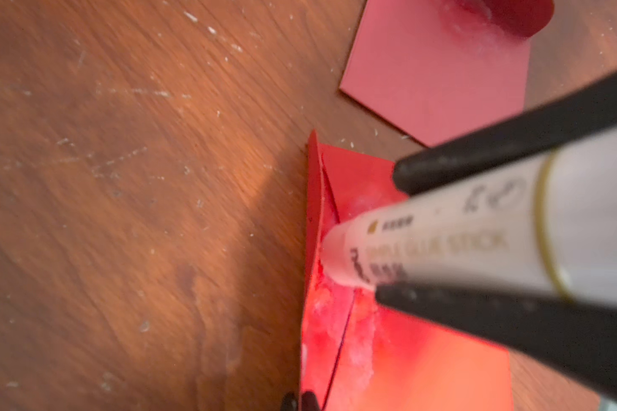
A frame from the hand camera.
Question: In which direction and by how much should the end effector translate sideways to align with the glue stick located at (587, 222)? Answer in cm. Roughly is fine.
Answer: 4 to the right

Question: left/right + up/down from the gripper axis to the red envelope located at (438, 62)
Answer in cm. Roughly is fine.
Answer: 7 to the right, then 10 up

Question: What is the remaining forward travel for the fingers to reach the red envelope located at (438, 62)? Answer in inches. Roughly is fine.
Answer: 4

